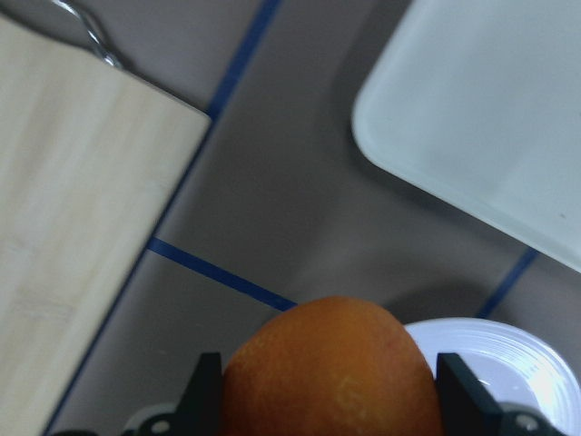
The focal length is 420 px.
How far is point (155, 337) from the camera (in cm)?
30.2
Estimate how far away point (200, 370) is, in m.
0.138
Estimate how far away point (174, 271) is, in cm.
28.9
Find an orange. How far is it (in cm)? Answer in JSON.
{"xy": [333, 367], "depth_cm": 14.0}
